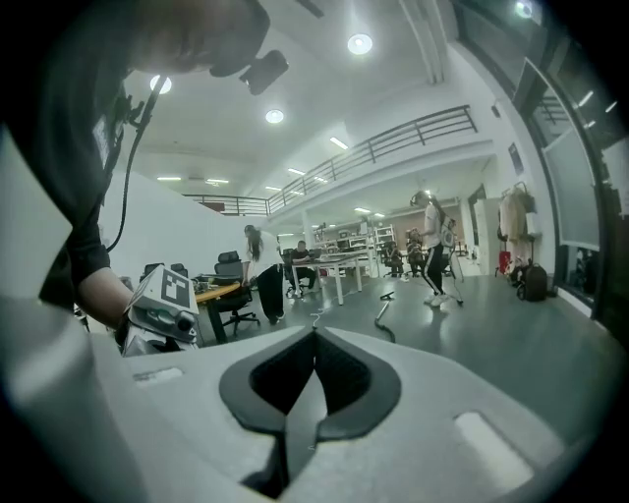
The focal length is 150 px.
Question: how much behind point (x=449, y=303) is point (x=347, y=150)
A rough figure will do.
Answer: about 2.0 m

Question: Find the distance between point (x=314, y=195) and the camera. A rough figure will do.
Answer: about 4.4 m

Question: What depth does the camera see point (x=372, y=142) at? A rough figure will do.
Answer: about 3.2 m

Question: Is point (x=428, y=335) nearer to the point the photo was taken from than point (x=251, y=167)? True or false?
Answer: true

